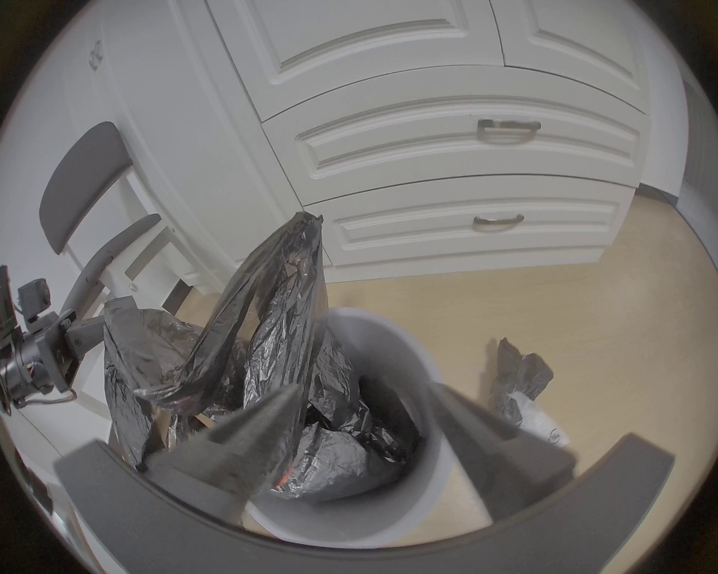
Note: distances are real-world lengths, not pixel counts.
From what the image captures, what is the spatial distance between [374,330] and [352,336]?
36 mm

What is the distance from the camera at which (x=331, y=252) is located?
1.567 ft

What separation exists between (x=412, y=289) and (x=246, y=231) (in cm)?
46.0

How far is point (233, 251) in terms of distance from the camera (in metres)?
0.524

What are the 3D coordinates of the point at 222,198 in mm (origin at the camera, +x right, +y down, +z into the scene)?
(-327, -214, 378)

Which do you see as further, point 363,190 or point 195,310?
point 195,310

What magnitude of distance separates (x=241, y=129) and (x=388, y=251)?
1.309 feet

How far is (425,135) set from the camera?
0.245 meters

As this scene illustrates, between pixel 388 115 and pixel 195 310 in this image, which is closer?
pixel 388 115

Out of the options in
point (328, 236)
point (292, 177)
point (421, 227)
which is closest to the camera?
point (292, 177)

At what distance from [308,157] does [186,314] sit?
99.3 centimetres

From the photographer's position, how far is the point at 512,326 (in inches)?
13.74

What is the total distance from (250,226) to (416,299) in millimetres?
459

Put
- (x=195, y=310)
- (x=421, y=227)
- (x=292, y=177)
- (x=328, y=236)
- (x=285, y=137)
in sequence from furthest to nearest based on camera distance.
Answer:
(x=195, y=310)
(x=328, y=236)
(x=421, y=227)
(x=292, y=177)
(x=285, y=137)

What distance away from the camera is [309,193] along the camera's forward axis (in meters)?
0.356

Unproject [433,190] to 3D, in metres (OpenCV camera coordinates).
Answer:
(0.135, -0.177, 0.317)

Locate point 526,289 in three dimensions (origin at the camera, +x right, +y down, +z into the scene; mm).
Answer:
(414, 3, 387)

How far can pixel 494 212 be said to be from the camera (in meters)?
0.322

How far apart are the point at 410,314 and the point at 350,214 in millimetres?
265

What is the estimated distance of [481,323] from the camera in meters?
0.380

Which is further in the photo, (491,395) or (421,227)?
(421,227)

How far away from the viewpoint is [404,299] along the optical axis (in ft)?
1.583

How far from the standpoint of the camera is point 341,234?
0.430 m
